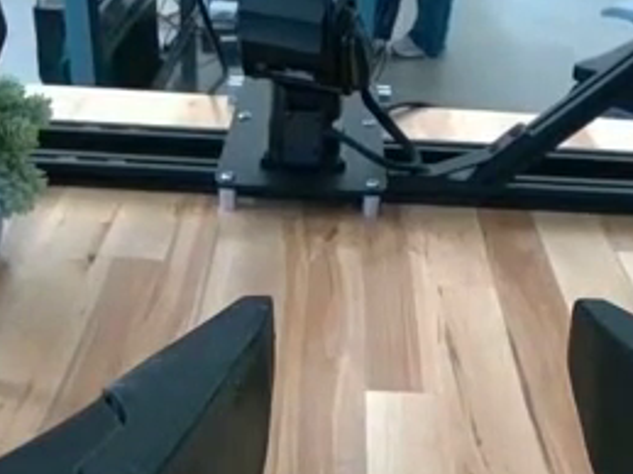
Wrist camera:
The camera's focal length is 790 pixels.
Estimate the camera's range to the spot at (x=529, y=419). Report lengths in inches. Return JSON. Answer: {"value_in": 16.7}
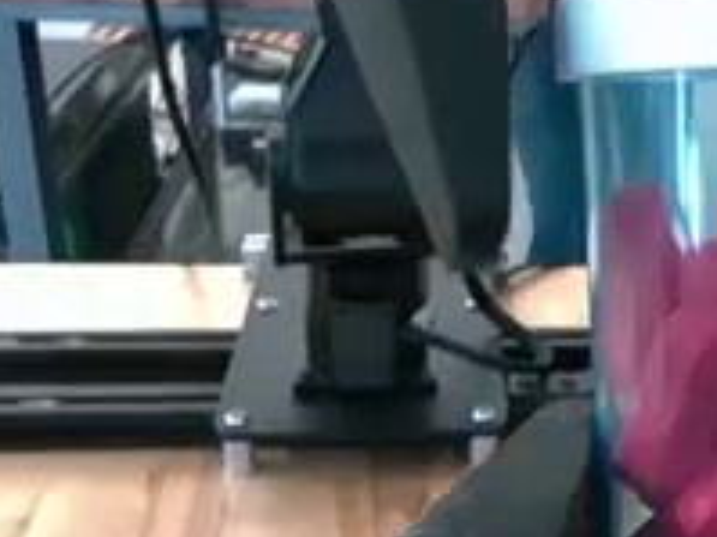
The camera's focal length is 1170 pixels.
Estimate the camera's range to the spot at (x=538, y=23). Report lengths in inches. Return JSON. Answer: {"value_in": 59.5}
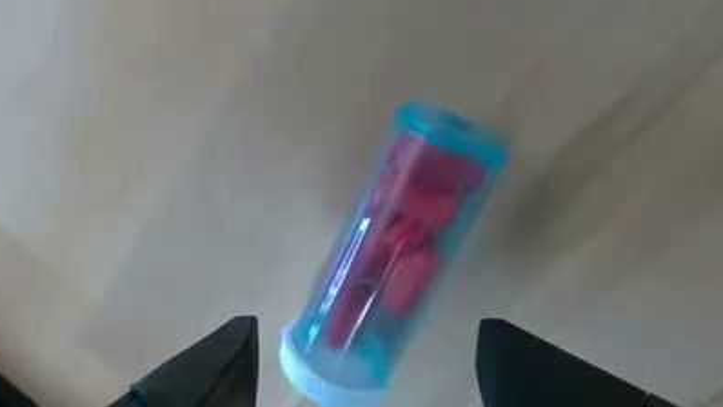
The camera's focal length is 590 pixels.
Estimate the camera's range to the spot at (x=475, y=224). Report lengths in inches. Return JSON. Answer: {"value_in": 5.0}
